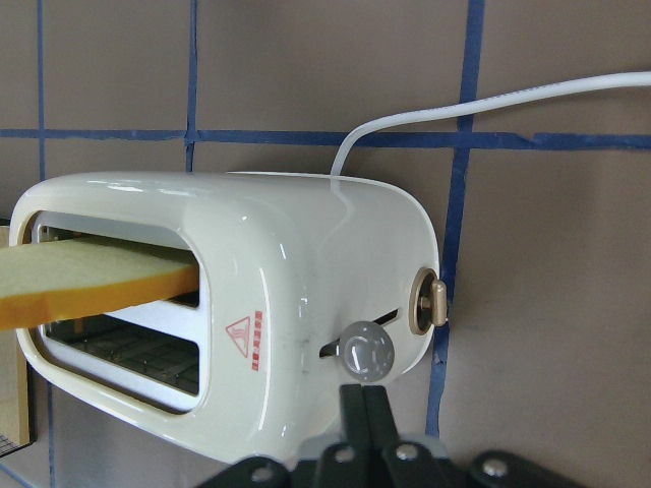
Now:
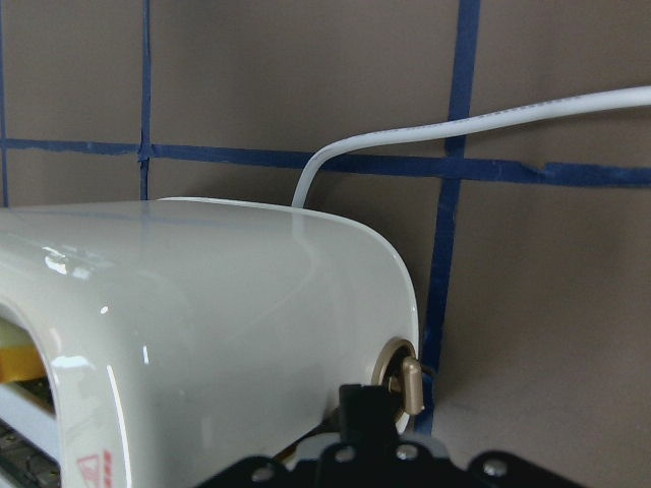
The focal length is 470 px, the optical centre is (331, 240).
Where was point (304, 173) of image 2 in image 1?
[341, 148]
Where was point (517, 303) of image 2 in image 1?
[514, 242]
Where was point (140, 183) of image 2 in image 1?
[186, 164]
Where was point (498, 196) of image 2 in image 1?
[499, 160]
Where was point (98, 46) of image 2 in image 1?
[144, 46]
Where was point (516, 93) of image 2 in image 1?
[511, 81]
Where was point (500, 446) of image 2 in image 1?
[503, 354]
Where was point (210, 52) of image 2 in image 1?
[254, 51]
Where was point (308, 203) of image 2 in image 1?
[343, 173]
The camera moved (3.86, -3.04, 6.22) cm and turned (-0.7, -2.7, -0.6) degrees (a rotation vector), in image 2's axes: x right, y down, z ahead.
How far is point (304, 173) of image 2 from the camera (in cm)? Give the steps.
Match in image 1: (341, 148)
Lens distortion: small
Corrected for the turn = (341, 148) rotated by (0.7, 2.7, 0.6) degrees = (364, 142)
Parallax in x = 364 − 304 = 60 px
Pixels from centre = 364 − 331 = 33 px
Depth = (focal length × move right − pixels from centre × move ahead) ÷ parallax = (470 × 3.86 − 33 × 6.22) ÷ 60 = (1814.2 − 205.26) ÷ 60 = 1608.94 ÷ 60 = 26.8 cm
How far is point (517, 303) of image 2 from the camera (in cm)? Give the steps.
Match in image 1: (514, 242)
Lens distortion: small
Corrected for the turn = (514, 242) rotated by (0.7, 2.7, 0.6) degrees = (540, 238)
Parallax in y = 238 − 303 = -65 px
Pixels from centre = 238 − 240 = -2 px
Depth = (focal length × move down − pixels from centre × move ahead) ÷ parallax = (470 × (-3.04) − (-2) × 6.22) ÷ (-65) = (-1428.8 − (-12.44)) ÷ (-65) = -1416.36 ÷ (-65) = 21.8 cm
